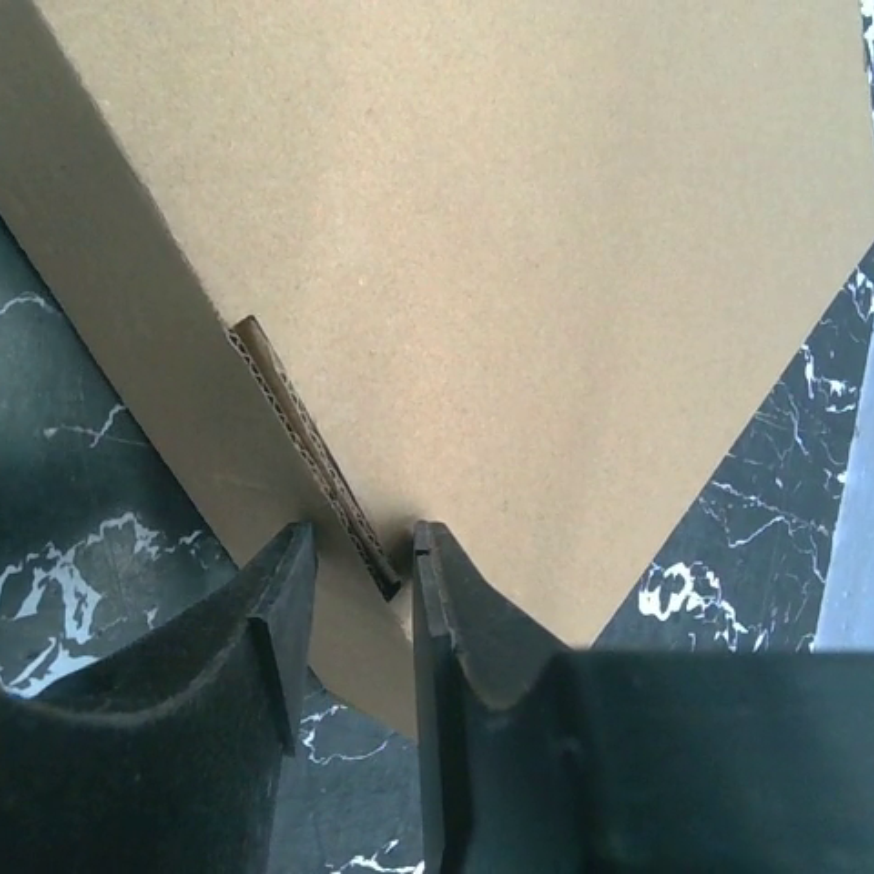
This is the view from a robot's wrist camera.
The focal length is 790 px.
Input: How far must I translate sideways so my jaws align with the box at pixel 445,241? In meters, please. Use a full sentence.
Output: The lateral move that lines the hand up with the box at pixel 445,241 is 0.017m right.
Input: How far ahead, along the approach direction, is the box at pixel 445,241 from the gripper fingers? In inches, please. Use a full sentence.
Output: The along-axis distance from the fingertips to the box at pixel 445,241 works out to 1.5in.
